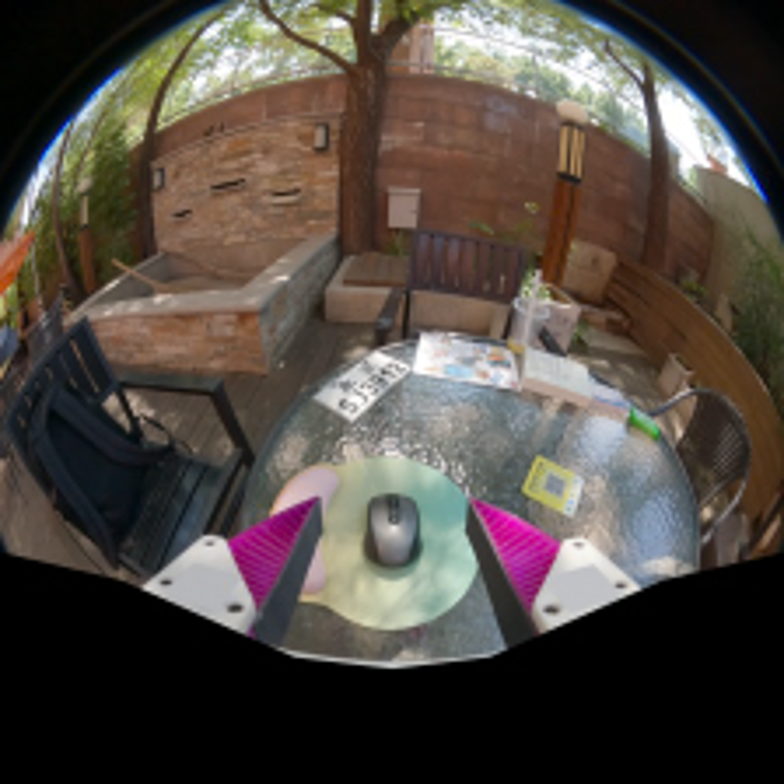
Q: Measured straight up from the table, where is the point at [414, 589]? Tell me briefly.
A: Its height is 0 millimeters.
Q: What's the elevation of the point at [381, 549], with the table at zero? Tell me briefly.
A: Its height is 36 millimeters.
